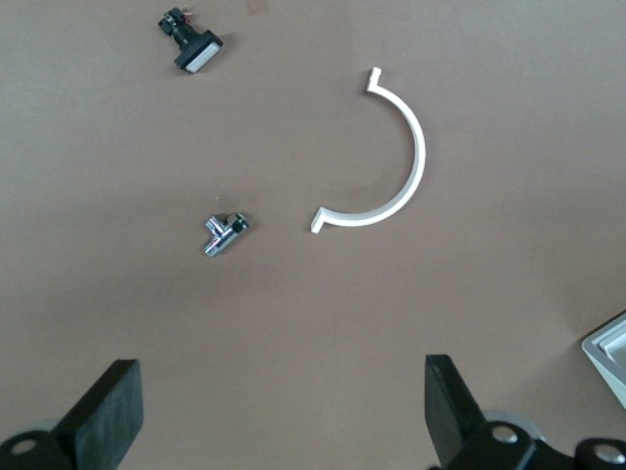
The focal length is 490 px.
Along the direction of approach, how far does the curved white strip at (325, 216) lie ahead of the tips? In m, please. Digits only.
0.389

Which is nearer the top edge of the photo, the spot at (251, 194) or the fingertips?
the spot at (251, 194)

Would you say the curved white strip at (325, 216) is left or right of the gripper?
right

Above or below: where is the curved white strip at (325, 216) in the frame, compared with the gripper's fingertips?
above

